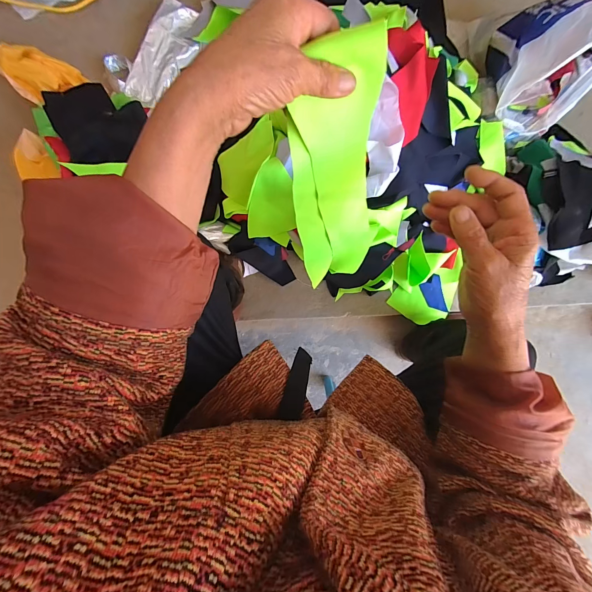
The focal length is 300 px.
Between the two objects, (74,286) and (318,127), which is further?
(318,127)

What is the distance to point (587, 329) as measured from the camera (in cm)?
86.4

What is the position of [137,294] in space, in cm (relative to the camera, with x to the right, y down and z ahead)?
(-10.1, -0.1, 19.2)

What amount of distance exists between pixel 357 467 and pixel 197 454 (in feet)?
0.388

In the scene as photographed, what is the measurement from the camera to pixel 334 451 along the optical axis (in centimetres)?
22.1

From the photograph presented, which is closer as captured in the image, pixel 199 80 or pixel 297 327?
pixel 199 80

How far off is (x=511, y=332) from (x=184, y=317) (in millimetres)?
274

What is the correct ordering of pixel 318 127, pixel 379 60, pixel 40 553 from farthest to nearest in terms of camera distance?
pixel 318 127 → pixel 379 60 → pixel 40 553

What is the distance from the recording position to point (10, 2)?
64.9 cm

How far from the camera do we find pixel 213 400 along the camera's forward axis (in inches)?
12.34

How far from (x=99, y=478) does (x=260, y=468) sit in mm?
80

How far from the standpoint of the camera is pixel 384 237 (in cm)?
61.9

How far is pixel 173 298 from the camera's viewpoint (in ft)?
0.693

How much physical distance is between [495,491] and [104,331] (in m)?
0.359

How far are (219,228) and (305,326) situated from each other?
333 mm

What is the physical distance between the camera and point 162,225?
193 millimetres

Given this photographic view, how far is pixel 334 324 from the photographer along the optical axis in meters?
0.806

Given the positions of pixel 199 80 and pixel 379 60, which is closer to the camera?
pixel 199 80

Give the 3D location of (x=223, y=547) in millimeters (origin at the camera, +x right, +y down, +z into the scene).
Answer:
(-32, 111, 133)

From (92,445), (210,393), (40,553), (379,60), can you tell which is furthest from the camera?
(210,393)

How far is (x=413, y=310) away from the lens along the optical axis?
0.749 metres

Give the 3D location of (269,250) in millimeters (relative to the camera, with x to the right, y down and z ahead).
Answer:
(-57, -96, 628)

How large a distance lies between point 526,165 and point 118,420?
858 mm
